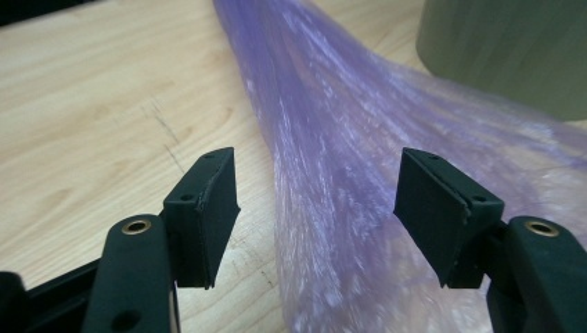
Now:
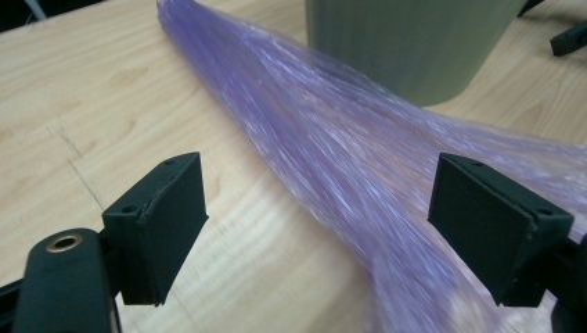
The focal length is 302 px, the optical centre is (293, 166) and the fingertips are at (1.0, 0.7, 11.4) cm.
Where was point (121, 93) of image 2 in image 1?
[214, 75]
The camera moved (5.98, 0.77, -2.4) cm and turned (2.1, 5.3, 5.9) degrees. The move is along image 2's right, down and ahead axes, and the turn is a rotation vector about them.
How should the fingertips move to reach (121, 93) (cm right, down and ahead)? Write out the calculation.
In image 1: (214, 75)
Lens distortion: small
Corrected for the turn = (214, 75) rotated by (-2.1, -5.3, -5.9) degrees = (176, 95)
Parallax in x = 176 − 121 = 55 px
Pixels from centre = 176 − 293 = -117 px
Depth = (focal length × move right − pixels from centre × move ahead) / parallax = (302 × 5.98 − (-117) × (-2.4)) / 55 = (1805.96 − 280.8) / 55 = 1525.16 / 55 = 27.7 cm
Right of the camera ≈ -15.9 cm
Down from the camera ≈ -6.8 cm
From the fingertips = (right, down, depth) − fingertips = (-15.9, -6.8, 27.7) − (1.0, 0.7, 11.4) = (-16.9, -7.5, 16.3) cm
If I closed now, would that point be between the fingertips? no
